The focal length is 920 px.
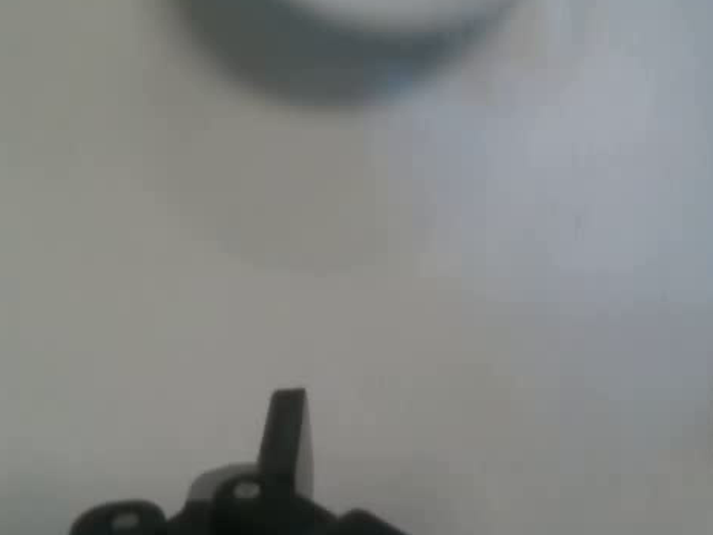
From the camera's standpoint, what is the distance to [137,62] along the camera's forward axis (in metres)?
0.370

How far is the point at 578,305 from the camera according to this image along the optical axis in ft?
1.230

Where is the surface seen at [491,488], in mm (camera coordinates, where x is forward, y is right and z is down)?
(370, 53, 87)

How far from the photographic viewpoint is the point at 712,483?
14.68 inches

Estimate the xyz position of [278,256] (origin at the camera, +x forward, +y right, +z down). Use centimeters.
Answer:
(37.1, -3.1, -0.4)

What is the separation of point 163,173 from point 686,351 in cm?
22.1

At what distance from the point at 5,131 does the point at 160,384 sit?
0.118m

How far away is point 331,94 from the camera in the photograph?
374 millimetres

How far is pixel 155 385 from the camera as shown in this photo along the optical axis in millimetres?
367

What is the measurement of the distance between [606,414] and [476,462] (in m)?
0.055

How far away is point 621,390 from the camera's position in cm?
37.4

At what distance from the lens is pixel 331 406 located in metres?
0.370

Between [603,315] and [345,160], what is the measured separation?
0.396 ft

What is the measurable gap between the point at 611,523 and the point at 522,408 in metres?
0.056

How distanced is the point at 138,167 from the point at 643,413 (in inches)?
8.80

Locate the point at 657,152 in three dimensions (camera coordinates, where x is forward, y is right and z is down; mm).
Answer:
(379, 121, -47)

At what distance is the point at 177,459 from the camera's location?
36.7cm

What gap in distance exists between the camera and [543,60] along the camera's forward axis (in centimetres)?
37.9
